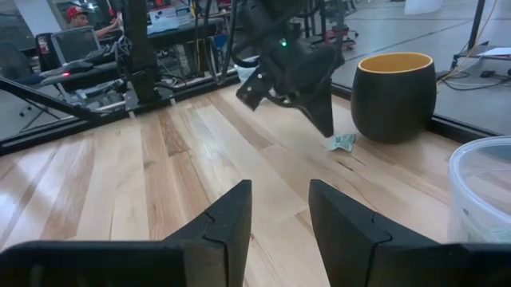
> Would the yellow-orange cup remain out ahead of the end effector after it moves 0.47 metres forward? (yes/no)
no
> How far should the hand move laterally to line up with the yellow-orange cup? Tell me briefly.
Probably 0.154 metres right.
